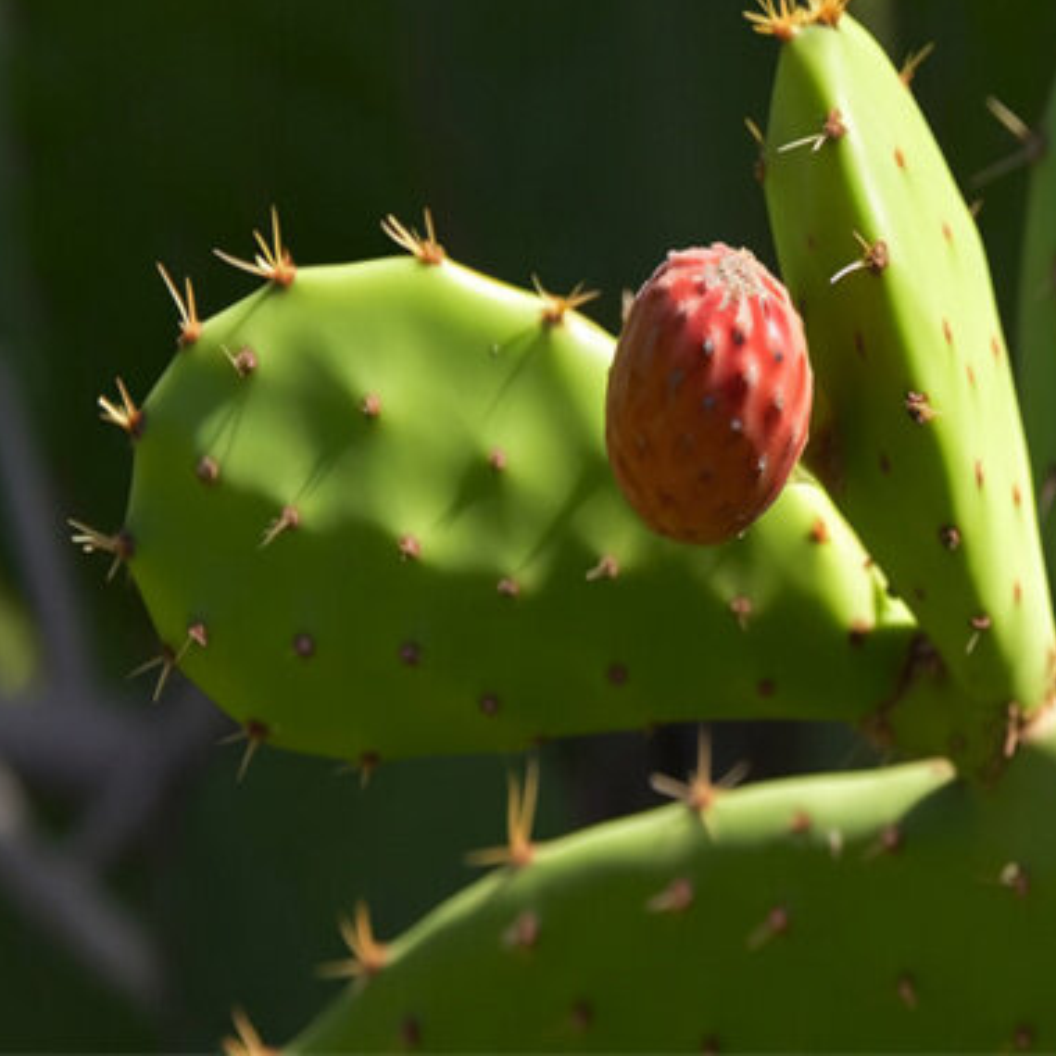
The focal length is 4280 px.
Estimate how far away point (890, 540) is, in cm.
95.9
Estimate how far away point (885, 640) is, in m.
1.006
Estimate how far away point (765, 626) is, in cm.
99.1
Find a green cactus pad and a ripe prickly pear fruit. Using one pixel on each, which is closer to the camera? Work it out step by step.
Green cactus pad: pixel (840, 929), depth ≈ 102.2 cm
Ripe prickly pear fruit: pixel (707, 396), depth ≈ 86.9 cm
Comparison: 86.9 < 102.2
Closer: ripe prickly pear fruit
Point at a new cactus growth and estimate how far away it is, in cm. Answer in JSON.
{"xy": [904, 357], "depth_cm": 93.5}
